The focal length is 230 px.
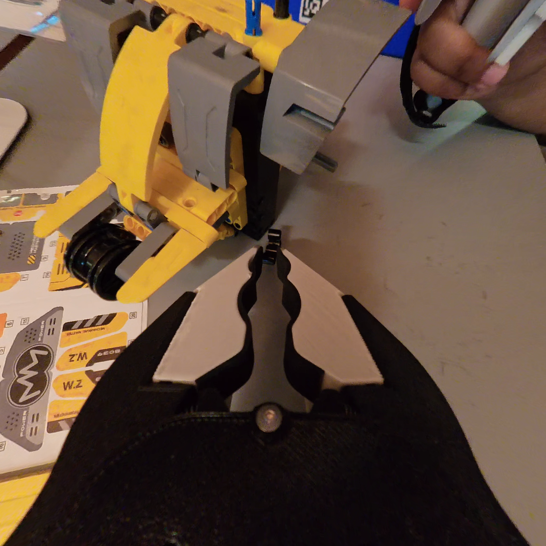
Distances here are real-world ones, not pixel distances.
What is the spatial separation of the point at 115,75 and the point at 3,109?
249mm

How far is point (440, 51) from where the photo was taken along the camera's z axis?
148 mm

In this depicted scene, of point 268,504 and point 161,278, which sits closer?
point 268,504

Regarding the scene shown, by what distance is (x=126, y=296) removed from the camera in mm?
90

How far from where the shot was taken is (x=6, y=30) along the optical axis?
25.9 centimetres

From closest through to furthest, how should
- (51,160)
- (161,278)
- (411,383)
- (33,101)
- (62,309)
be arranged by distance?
(411,383) < (161,278) < (62,309) < (51,160) < (33,101)

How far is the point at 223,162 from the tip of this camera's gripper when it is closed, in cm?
7.9

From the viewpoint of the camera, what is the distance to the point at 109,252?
94mm

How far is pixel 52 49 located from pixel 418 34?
1.203 feet

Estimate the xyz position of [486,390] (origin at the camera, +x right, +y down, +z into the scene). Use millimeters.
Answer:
(144, 79, 154)

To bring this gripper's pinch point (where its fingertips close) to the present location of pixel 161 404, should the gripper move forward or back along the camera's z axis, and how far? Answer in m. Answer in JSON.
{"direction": "back", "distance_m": 0.094}

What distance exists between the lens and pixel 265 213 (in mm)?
162

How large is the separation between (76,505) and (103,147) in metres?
0.104

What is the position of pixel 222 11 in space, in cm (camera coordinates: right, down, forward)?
(-1.7, -9.0, 7.9)

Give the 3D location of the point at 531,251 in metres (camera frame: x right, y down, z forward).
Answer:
(0.226, -0.019, 0.201)

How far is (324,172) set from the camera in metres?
0.218

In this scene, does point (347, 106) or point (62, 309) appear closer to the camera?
point (62, 309)

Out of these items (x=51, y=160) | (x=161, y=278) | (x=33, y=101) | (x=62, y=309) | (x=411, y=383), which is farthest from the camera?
(x=33, y=101)

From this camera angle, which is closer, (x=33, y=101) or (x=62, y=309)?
(x=62, y=309)

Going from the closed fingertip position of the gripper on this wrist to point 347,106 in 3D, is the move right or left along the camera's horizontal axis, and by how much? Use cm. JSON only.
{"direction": "right", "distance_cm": 8.4}

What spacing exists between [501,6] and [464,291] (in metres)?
0.174

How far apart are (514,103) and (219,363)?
348mm

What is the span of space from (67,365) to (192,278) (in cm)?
8.9

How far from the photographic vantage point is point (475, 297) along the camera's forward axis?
0.180m

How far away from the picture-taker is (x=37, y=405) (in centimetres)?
13.2

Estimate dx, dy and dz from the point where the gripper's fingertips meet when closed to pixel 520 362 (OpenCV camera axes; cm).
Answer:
(17.6, 7.8, 1.0)

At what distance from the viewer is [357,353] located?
7.1cm
